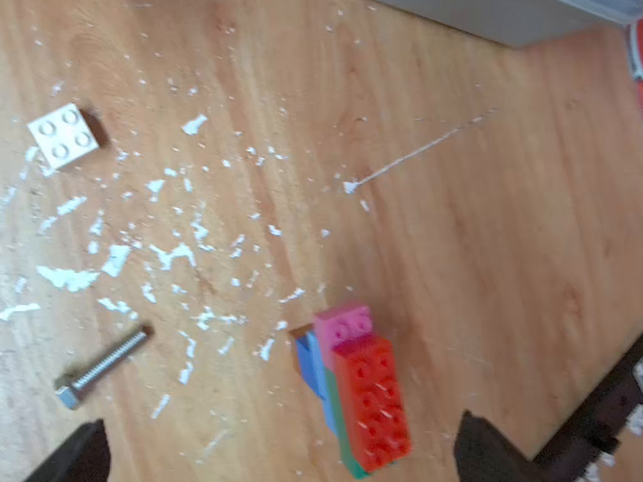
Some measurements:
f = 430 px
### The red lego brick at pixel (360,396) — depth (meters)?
about 0.244 m

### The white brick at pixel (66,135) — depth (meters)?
about 0.294 m

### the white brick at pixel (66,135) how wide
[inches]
about 1.4 in

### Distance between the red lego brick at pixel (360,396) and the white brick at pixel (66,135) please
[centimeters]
about 24.6 cm

